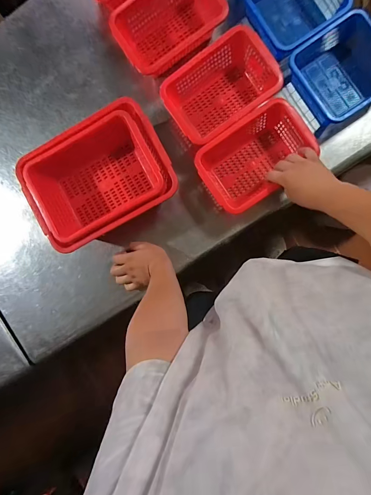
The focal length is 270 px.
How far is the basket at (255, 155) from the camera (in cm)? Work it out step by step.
Endpoints: (209, 192), (305, 123)
Actual size ~ 26.0 cm
Apparent size = sqrt((305 - 209)**2 + (192 - 123)**2) = 118 px
Distance from the camera = focal length * actual size / apparent size = 270 * 26.0 / 118 = 59.5 cm
